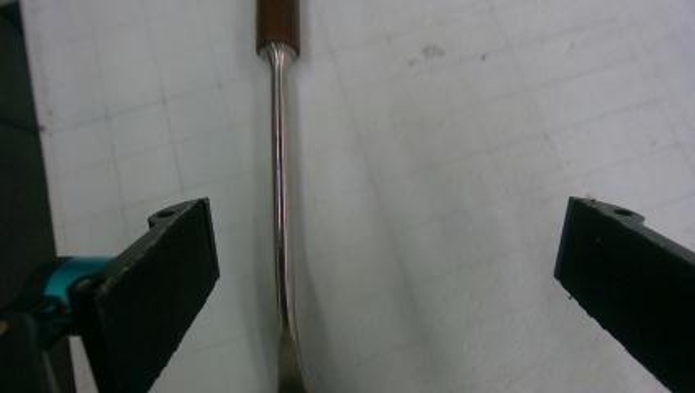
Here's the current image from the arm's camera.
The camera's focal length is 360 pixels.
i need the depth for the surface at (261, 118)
14.1 centimeters
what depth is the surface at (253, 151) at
13.9 centimeters
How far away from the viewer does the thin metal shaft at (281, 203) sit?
13.3 centimeters
